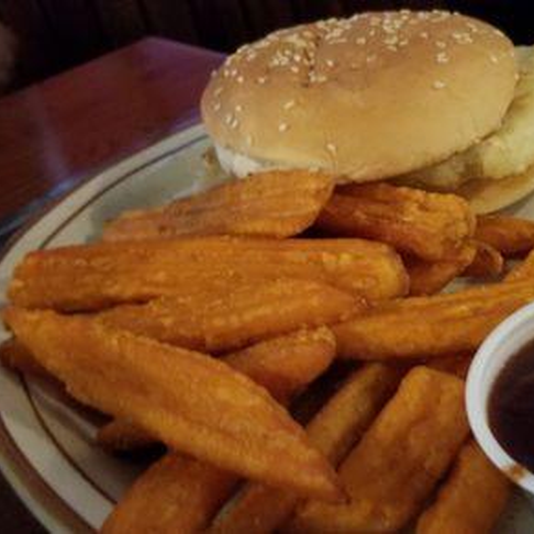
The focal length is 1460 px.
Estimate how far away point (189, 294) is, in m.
0.391
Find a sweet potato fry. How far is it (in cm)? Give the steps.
Position in the image: (197, 270)
Endpoints: (13, 278), (402, 263)
Size in the image = √((402 − 13)² + (278 − 263)²) = 389 px
Actual size ≈ 10.6 cm
Depth = focal length × actual size ÷ size in the image = 1460 × 10.6 ÷ 389 = 39.8 cm
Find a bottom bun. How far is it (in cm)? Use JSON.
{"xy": [511, 184], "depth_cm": 46.9}
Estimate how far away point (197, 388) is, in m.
0.354
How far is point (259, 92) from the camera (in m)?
0.467
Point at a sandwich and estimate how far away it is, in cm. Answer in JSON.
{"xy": [395, 103], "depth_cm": 45.3}
